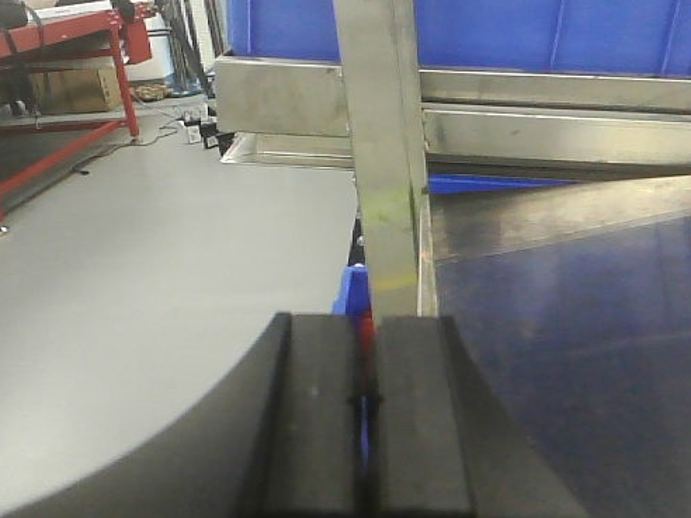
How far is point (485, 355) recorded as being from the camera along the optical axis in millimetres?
384

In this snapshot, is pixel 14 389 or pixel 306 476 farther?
pixel 14 389

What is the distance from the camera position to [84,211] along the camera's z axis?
2846 millimetres

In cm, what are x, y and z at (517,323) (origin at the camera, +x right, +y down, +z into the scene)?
(9.8, 3.7, 40.5)

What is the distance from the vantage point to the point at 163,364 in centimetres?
174.2

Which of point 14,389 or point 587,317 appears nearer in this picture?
point 587,317

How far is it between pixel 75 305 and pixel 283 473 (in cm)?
216.1

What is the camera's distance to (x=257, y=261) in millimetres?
2251

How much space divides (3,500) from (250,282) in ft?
2.893

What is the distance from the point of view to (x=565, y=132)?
1.943 feet

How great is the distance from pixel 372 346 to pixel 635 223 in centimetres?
45.8

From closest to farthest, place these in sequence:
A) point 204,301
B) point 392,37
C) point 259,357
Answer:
point 259,357 → point 392,37 → point 204,301

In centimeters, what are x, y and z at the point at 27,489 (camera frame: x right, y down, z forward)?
(-63.6, 45.8, 144.7)

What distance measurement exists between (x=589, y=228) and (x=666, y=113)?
7.27 inches

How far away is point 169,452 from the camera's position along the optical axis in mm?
79

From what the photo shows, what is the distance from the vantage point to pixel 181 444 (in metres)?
0.081

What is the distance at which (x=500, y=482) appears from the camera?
0.251ft
